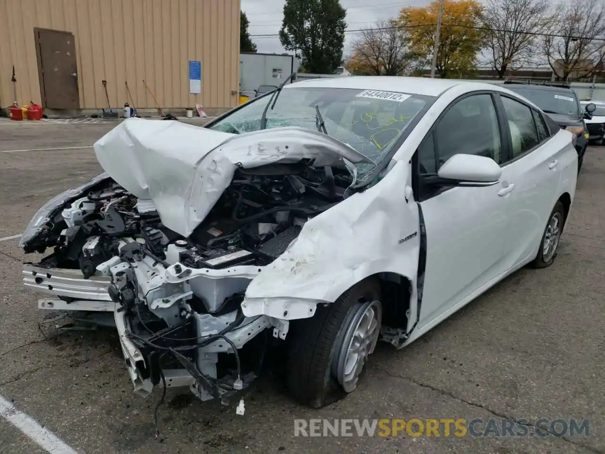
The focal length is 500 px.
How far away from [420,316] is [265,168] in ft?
3.99

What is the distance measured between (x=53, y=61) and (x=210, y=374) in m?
17.2

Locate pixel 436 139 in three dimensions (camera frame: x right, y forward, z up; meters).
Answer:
(0.81, 3.00, 0.52)

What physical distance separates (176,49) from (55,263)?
18.7m

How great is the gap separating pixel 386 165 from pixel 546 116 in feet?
8.62

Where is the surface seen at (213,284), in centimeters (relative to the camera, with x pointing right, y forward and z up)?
(-40, 226, -26)

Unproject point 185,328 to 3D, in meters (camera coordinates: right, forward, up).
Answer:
(-0.51, 2.21, -0.45)

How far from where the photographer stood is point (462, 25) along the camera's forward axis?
48500mm

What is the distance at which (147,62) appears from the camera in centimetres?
1919

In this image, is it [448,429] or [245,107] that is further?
[245,107]

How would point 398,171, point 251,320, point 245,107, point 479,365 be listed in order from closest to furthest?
point 251,320 → point 398,171 → point 479,365 → point 245,107

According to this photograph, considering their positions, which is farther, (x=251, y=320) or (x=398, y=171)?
(x=398, y=171)

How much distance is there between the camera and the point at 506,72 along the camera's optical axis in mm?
52781

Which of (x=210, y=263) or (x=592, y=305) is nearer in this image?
(x=210, y=263)

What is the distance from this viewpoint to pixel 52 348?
3.09 meters

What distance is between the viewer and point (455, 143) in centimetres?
315

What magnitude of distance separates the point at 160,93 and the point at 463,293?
19.0m

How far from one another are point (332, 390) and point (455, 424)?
65 centimetres

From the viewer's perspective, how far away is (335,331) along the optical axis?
96.1 inches

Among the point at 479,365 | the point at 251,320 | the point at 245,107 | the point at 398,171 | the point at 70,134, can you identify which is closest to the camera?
the point at 251,320

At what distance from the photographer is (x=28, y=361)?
295cm

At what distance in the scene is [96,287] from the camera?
2.61 meters

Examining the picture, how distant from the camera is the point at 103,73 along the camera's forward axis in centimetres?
1797
